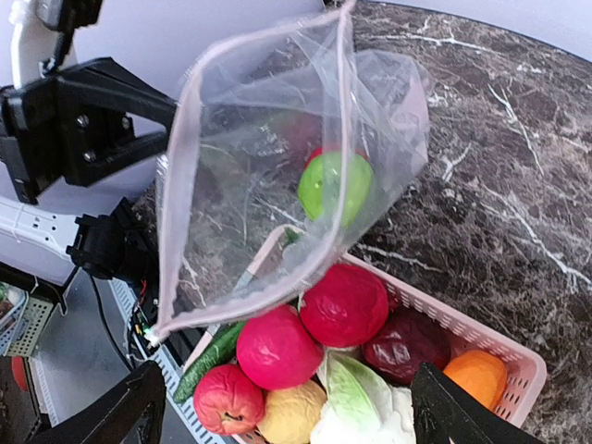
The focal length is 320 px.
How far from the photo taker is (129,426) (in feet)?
0.22

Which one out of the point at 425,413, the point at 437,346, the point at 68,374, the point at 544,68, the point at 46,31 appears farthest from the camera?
the point at 68,374

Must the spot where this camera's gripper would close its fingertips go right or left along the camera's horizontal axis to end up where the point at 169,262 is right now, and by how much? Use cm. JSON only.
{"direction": "left", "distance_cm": 7.0}

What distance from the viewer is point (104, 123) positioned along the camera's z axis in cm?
15.7

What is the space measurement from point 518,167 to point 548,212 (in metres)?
0.07

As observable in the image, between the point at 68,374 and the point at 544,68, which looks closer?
the point at 544,68

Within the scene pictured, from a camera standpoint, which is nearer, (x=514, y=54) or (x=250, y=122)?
(x=250, y=122)

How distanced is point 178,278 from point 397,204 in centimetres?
28.3

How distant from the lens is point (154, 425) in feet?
0.27

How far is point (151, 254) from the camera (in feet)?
1.69

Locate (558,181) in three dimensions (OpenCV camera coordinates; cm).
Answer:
(33.3, -5.1, 28.9)

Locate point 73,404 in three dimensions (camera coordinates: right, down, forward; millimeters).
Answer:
(-431, 366, 464)

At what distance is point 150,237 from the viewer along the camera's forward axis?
0.55m

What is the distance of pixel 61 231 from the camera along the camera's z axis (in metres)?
0.38

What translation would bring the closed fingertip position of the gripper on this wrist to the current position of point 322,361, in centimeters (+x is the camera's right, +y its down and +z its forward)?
(3.1, 7.1, 17.0)

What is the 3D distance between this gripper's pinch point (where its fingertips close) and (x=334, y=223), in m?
0.08

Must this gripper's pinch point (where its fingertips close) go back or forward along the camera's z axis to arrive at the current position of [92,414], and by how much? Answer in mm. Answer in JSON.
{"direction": "back", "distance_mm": 36}

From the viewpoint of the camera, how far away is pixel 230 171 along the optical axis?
0.17 m

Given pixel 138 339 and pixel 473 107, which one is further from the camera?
pixel 138 339

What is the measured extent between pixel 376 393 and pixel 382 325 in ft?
0.20

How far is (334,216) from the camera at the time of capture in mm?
144

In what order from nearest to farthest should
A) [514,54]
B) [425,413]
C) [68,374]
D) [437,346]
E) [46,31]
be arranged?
[425,413]
[46,31]
[437,346]
[514,54]
[68,374]

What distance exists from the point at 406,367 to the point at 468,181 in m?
0.24

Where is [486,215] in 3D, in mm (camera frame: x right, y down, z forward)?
(231, -8, 320)

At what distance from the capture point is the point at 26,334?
22.02 inches

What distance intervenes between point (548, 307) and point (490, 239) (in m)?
0.10

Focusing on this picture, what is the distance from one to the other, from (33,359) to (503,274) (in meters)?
0.98
